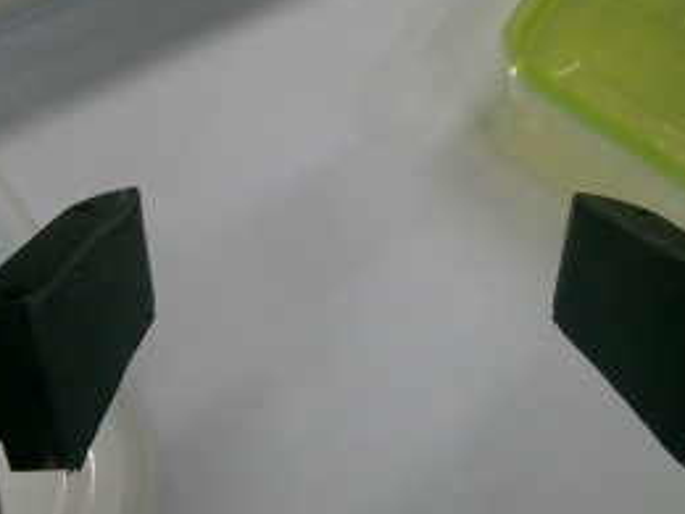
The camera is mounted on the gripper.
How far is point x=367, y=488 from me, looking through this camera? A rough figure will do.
18cm.
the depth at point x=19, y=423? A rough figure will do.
7cm.
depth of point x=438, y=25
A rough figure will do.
25cm.
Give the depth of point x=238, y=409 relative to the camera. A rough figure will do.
18cm.
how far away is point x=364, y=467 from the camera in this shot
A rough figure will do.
18cm.
